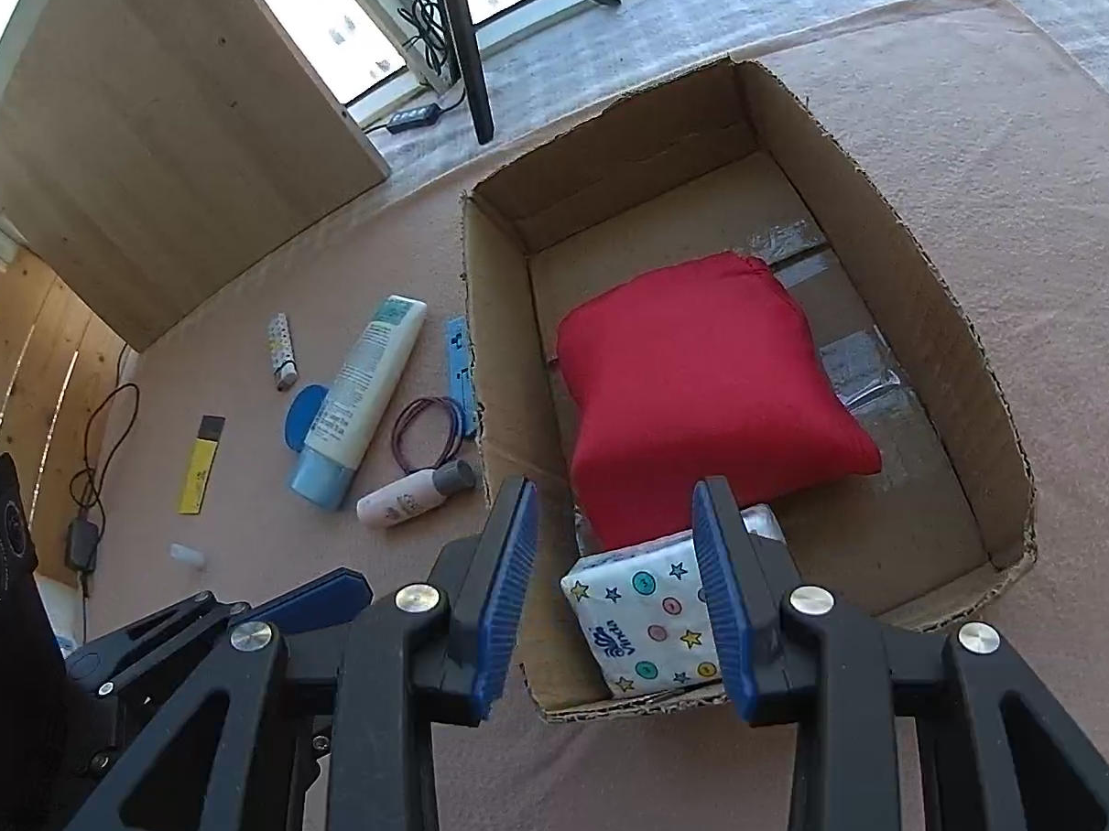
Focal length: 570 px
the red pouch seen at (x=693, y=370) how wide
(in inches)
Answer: 3.6 in.
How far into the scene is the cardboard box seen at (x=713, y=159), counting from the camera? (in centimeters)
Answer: 30.1 cm.
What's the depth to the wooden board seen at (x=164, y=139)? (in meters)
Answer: 0.404 m.
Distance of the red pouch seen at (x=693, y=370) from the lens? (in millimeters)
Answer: 202 mm.
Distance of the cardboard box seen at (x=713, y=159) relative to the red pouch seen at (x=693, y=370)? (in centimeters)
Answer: 15.3 cm.
